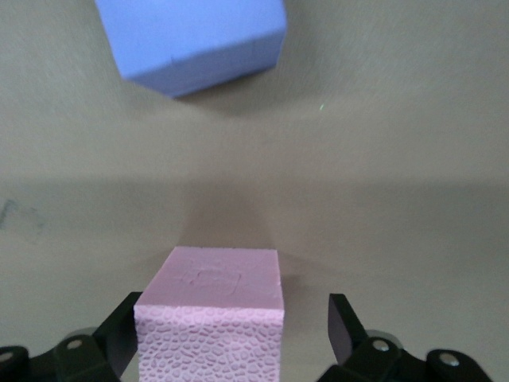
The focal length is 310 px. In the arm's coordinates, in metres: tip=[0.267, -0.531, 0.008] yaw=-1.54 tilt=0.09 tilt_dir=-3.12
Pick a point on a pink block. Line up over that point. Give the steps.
Pink block: pixel (209, 313)
Going straight down, the gripper lands at: (237, 311)
Error right in the image ≈ -0.007 m
Error up in the image ≈ 0.023 m
Image right, in the arm's axes = (cos(yaw), sin(yaw)) = (cos(-1.54), sin(-1.54)) = (0.031, -1.000)
Image up, in the arm's axes = (-sin(yaw), cos(yaw)) = (1.000, 0.031)
Move = error right * image right + error up * image up = -0.007 * (0.031, -1.000) + 0.023 * (1.000, 0.031) = (0.023, 0.008) m
Goal = tip + move = (0.267, -0.531) + (0.023, 0.008) = (0.290, -0.523) m
Length of the move = sqrt(0.023^2 + 0.008^2) = 0.024 m
Lined up to begin with (within 0.02 m)? 0.024 >= 0.02, so no
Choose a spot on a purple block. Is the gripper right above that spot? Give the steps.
Purple block: pixel (176, 47)
Going straight down, the gripper lands at: (237, 311)
Error right in the image ≈ -0.013 m
Error up in the image ≈ 0.119 m
Image right, in the arm's axes = (cos(yaw), sin(yaw)) = (cos(-1.54), sin(-1.54)) = (0.031, -1.000)
Image up, in the arm's axes = (-sin(yaw), cos(yaw)) = (1.000, 0.031)
Move = error right * image right + error up * image up = -0.013 * (0.031, -1.000) + 0.119 * (1.000, 0.031) = (0.119, 0.017) m
Goal = tip + move = (0.267, -0.531) + (0.119, 0.017) = (0.386, -0.514) m
Length of the move = sqrt(0.119^2 + 0.017^2) = 0.120 m
Lined up (within 0.02 m)? 0.120 >= 0.02, so no
